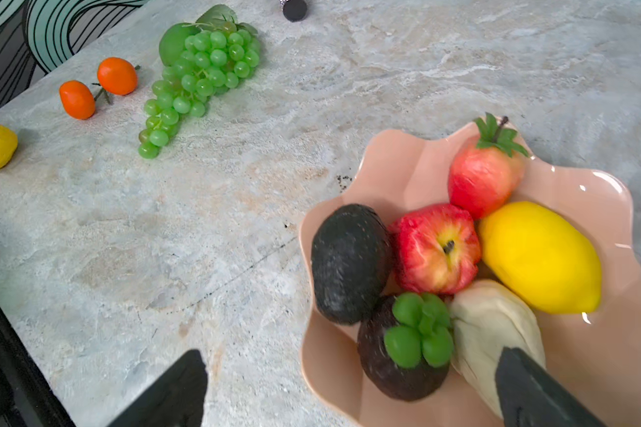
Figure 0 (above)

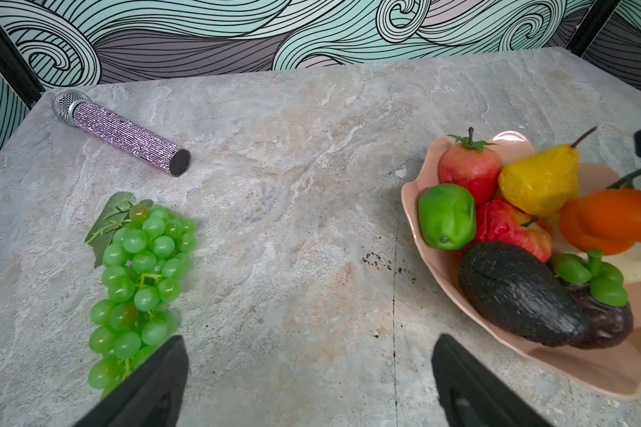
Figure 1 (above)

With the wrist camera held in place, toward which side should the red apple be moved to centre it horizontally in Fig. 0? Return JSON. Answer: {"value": "left"}
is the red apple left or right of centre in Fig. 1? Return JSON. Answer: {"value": "right"}
